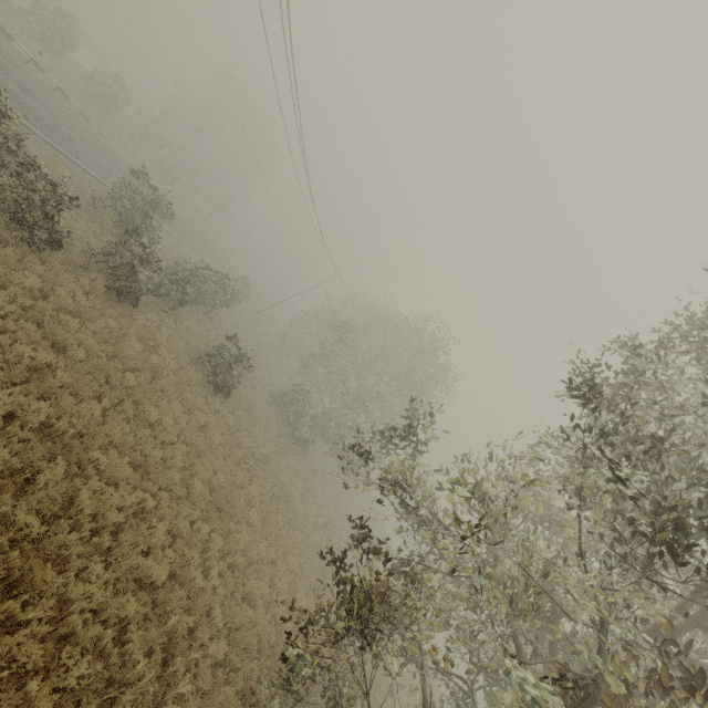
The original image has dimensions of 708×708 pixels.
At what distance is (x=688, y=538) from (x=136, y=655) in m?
9.47

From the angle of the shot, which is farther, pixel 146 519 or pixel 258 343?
pixel 258 343

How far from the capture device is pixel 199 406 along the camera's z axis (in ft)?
52.4

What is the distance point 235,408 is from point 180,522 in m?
9.96

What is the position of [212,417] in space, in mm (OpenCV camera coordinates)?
(-6419, 2895, 16109)

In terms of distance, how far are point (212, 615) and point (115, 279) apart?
1297cm

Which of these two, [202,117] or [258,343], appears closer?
[258,343]

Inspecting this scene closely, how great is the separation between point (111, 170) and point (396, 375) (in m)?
24.5

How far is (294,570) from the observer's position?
51.6ft

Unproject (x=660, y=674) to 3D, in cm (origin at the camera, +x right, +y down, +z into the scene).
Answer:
(311, 324, 359)

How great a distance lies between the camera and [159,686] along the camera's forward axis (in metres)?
7.30

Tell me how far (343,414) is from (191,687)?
1856 centimetres

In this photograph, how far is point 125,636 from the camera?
7.47 metres

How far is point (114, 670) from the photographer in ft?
21.8

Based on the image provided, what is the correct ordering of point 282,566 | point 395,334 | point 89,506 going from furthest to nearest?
point 395,334
point 282,566
point 89,506

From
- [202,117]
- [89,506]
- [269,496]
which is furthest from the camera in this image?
[202,117]

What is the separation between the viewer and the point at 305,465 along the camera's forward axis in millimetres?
25812

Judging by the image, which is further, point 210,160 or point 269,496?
point 210,160
